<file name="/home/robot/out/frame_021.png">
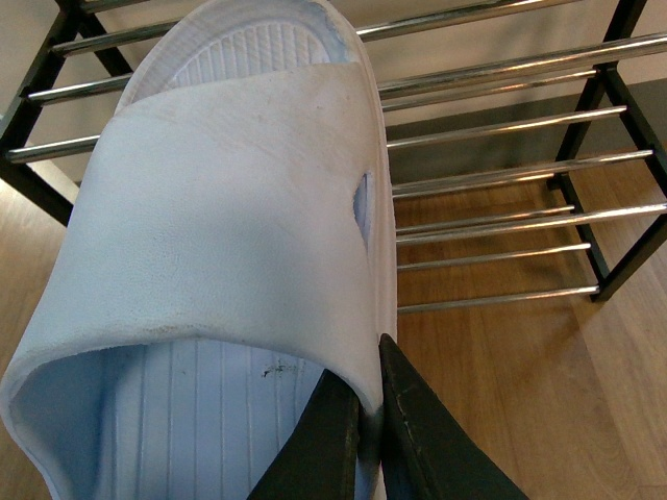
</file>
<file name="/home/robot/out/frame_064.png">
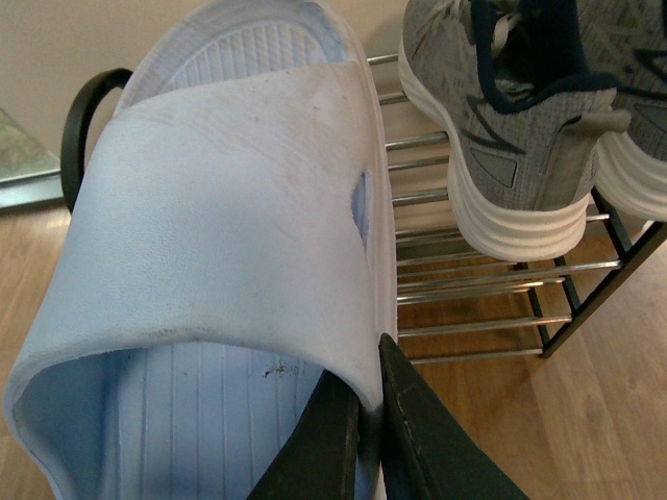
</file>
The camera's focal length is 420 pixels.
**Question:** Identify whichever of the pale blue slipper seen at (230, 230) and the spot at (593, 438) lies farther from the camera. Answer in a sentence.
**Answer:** I'd go with the spot at (593, 438).

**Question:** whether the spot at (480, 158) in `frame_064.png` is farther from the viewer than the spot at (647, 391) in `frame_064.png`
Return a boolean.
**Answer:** False

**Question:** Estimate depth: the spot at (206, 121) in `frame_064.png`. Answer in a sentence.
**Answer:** The spot at (206, 121) in `frame_064.png` sits about 95 mm away.

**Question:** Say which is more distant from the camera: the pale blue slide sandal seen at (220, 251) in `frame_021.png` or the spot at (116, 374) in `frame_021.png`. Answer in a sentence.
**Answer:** It would be the spot at (116, 374) in `frame_021.png`.

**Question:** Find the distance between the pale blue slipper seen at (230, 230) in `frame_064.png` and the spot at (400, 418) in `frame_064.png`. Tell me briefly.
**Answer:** Roughly 45 mm.

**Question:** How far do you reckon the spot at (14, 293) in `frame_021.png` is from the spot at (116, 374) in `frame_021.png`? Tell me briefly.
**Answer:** About 670 mm, straight-line.

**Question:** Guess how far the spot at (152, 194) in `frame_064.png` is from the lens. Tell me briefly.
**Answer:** 84 mm, roughly.

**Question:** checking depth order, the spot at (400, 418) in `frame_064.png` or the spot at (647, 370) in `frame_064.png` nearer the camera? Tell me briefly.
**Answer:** Should be the spot at (400, 418) in `frame_064.png`.

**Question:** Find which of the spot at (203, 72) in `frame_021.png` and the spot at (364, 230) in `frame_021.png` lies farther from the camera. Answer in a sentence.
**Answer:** The spot at (203, 72) in `frame_021.png` is further.

